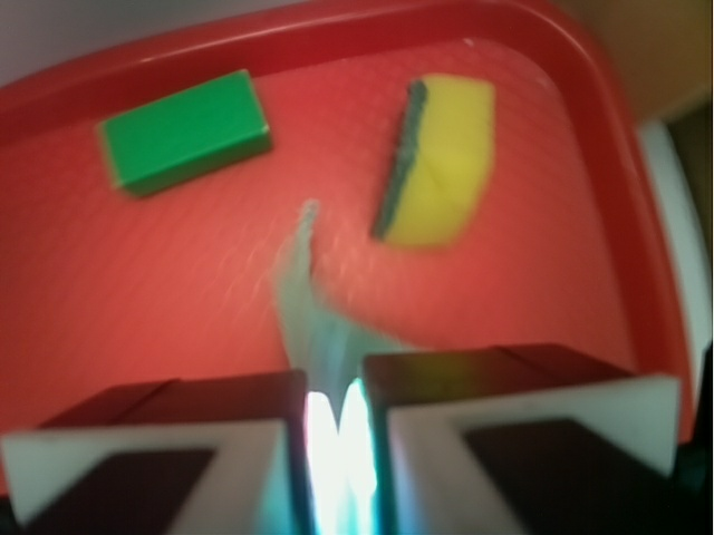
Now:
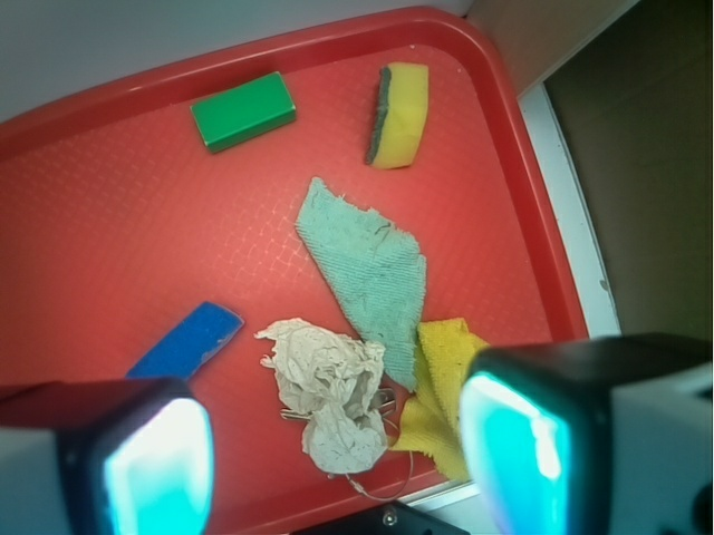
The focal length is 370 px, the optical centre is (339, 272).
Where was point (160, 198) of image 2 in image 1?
[54, 265]
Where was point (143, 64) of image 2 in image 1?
[40, 57]
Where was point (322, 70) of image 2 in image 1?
[323, 72]
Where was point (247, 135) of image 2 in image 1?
[190, 171]
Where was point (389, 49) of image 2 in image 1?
[432, 44]
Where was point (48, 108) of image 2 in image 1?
out of view
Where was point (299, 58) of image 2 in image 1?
[286, 51]
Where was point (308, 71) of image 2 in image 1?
[300, 73]
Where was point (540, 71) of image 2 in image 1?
[686, 94]
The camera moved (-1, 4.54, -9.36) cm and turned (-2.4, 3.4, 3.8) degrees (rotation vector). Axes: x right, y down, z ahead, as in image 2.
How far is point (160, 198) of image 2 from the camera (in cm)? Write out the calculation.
In image 1: (54, 265)
Lens distortion: too large to triangulate
Depth ≈ 22.7 cm
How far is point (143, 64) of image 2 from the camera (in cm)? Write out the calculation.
In image 1: (40, 57)
Lens distortion: too large to triangulate
Depth ≈ 20.9 cm
